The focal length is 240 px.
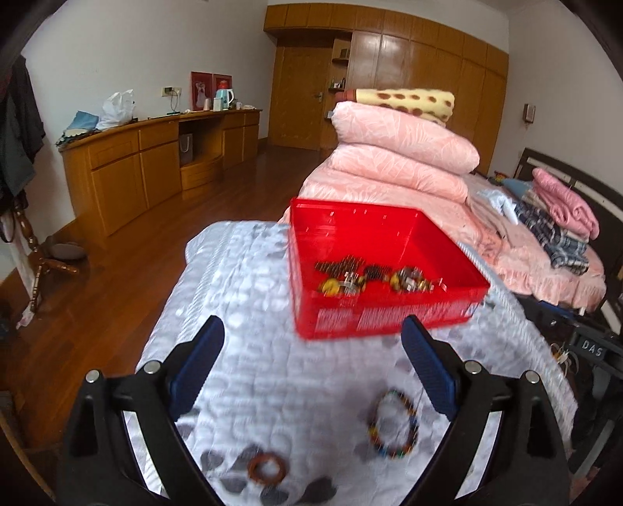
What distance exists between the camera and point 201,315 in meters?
0.245

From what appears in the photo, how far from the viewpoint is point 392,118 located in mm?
798

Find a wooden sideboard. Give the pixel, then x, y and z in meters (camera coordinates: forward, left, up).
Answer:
(155, 156), at (1.226, 1.034, 0.655)

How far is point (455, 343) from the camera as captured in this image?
0.818ft

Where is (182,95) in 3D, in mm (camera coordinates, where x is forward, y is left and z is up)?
(1652, 1256, 1533)

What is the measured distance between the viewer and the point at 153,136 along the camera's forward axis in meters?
1.143

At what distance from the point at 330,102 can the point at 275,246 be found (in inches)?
143.48

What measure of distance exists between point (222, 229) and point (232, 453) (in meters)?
0.353

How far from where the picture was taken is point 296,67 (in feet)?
9.943

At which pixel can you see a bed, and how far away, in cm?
[389,190], 87.7 cm

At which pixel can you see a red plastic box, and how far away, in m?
(389, 319), 0.237 m

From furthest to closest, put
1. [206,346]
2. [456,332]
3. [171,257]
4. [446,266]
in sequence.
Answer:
[171,257] > [446,266] > [456,332] > [206,346]

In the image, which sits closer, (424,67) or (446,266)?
(446,266)

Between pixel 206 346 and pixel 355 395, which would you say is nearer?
pixel 206 346

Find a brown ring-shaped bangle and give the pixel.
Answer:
[266, 469]

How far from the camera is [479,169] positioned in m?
2.753

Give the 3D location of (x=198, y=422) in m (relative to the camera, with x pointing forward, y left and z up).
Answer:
(0.149, 0.097, -0.140)

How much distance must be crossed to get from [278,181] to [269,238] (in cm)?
191.0

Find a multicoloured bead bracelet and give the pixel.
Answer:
[393,426]

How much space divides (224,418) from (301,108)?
4127 millimetres

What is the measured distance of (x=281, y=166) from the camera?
2.607m

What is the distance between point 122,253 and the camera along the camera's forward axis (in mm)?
1009
